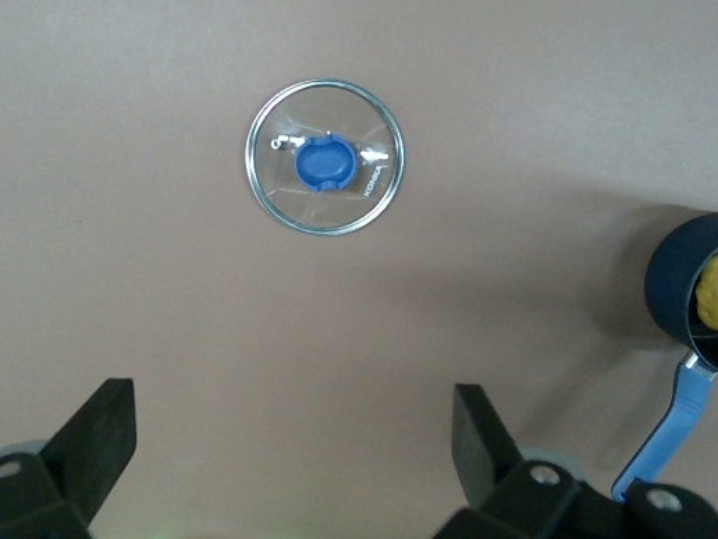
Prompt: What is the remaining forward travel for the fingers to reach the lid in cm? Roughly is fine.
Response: 39 cm

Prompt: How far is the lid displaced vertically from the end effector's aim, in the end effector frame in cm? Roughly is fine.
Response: 9 cm up

